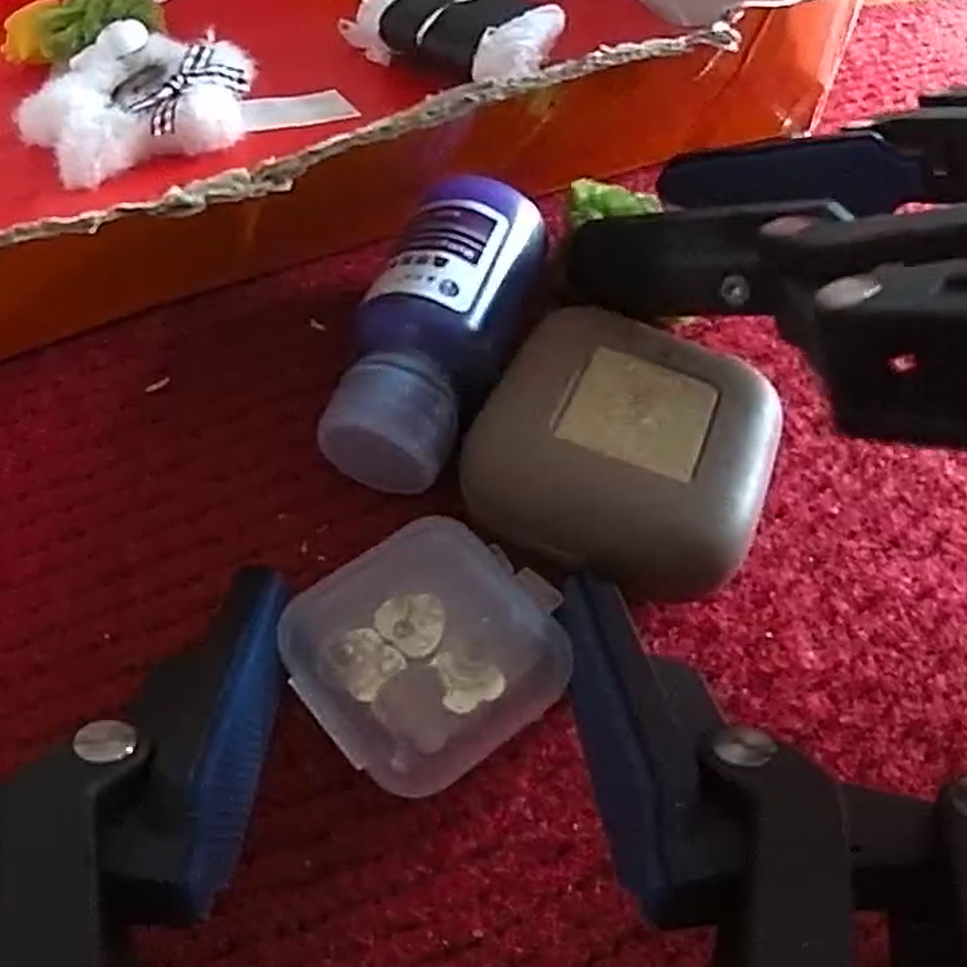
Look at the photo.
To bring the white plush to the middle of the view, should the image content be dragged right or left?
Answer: right
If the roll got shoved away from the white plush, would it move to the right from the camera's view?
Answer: yes
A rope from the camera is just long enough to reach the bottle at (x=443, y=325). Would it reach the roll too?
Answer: no
